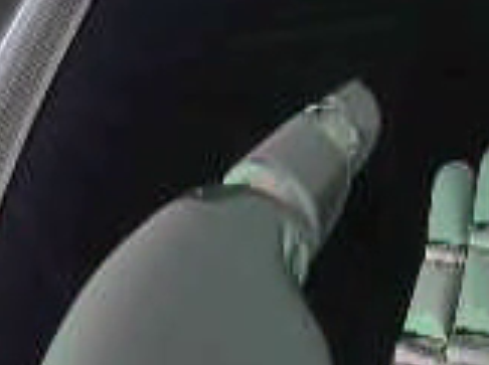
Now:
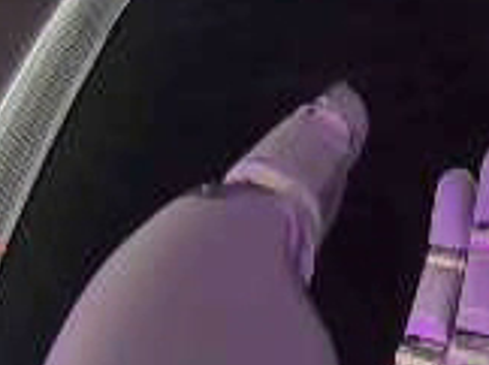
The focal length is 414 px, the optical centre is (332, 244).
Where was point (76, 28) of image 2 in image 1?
out of view
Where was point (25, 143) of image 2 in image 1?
[11, 111]
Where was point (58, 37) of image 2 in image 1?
[43, 3]
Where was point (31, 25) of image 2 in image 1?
out of view
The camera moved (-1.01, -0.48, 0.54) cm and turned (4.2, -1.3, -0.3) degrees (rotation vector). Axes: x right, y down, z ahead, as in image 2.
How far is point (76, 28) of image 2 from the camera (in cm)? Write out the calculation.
Match in image 1: out of view, so can't triangulate
Depth ≈ 119.8 cm
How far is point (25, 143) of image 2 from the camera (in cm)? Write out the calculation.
Match in image 1: (11, 111)
Lens distortion: too large to triangulate
Depth ≈ 112.0 cm
